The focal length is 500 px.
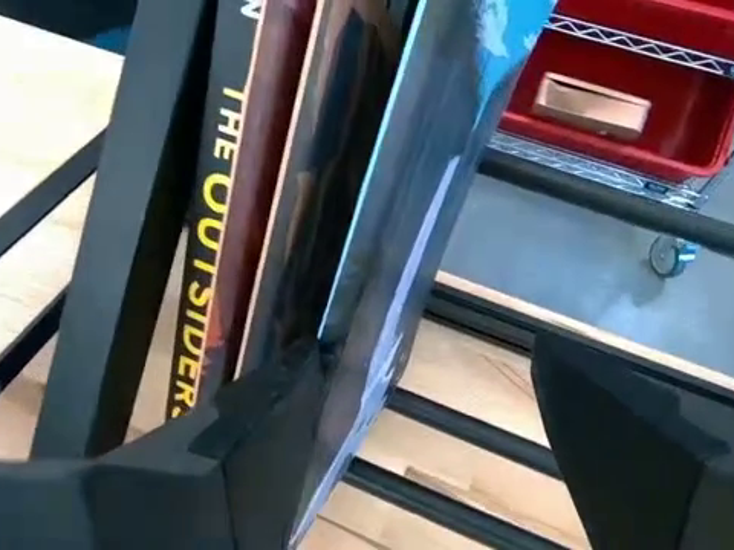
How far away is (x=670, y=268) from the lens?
1.380 metres

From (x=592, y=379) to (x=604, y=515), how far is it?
22 millimetres

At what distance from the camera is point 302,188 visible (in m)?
0.111

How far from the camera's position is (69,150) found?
0.735ft

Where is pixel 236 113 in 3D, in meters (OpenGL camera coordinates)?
(-0.027, 0.034, -0.106)

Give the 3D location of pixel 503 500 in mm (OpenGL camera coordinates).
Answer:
(78, -128, -276)

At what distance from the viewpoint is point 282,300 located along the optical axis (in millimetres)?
122

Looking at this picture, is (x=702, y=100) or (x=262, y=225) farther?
(x=702, y=100)

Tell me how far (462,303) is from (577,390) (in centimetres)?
24.8

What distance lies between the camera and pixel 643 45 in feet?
3.564

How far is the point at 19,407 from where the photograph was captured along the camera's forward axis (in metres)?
0.307

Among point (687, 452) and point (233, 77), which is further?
point (233, 77)

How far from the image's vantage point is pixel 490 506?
0.274 meters

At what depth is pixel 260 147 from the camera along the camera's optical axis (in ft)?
0.348

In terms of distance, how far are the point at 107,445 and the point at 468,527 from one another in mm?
200

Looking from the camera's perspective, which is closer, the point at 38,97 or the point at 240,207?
the point at 240,207

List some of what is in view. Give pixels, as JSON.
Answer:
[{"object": "glossy blue-covered book", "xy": [413, 229]}]

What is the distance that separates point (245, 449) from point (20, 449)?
30.6 cm
